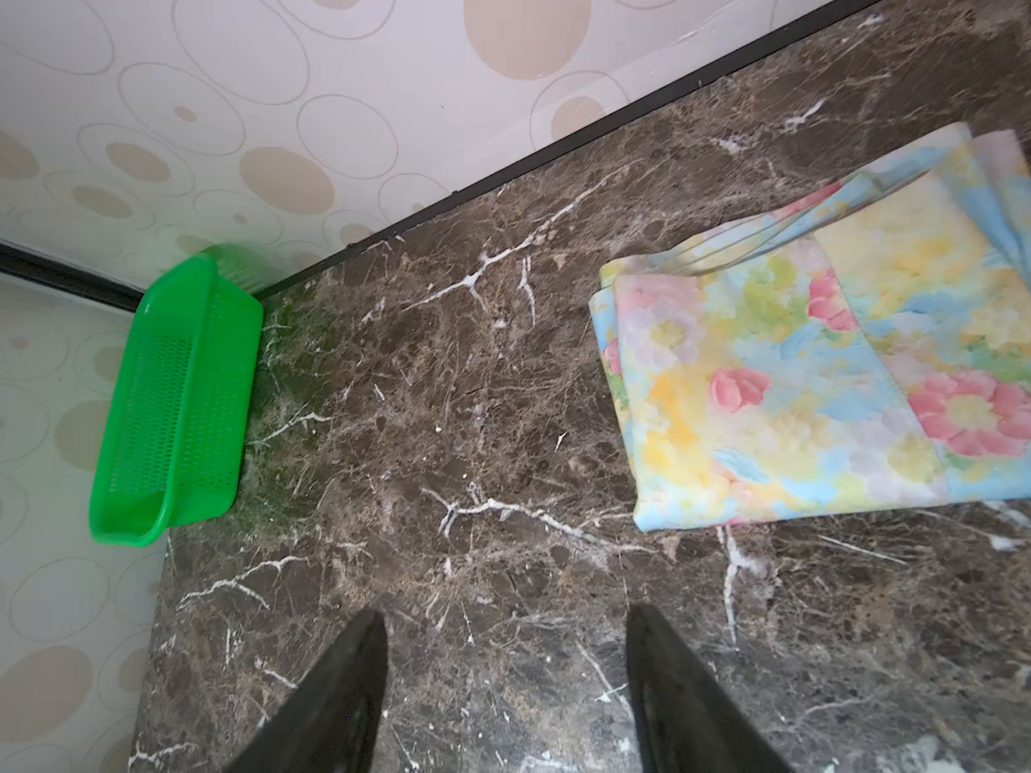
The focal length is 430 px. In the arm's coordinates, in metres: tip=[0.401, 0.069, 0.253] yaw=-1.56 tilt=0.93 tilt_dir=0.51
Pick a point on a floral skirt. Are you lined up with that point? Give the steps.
Floral skirt: at (827, 374)
Where the gripper would land, going straight down: (701, 565)
Error right in the picture ≈ 0.086 m
Error up in the picture ≈ 0.099 m
Picture right, in the arm's axes = (cos(yaw), sin(yaw)) = (cos(-1.56), sin(-1.56)) = (0.011, -1.000)
Picture up, in the arm's axes = (-sin(yaw), cos(yaw)) = (1.000, 0.011)
Move = error right × picture right + error up × picture up = 0.086 × (0.011, -1.000) + 0.099 × (1.000, 0.011) = (0.100, -0.085) m
New position = tip + move = (0.401, 0.069) + (0.100, -0.085) = (0.501, -0.016) m
Distance to move = √(0.100² + (-0.085)²) = 0.131 m
Lined up (within 0.02 m)? 0.131 ≥ 0.02, so no
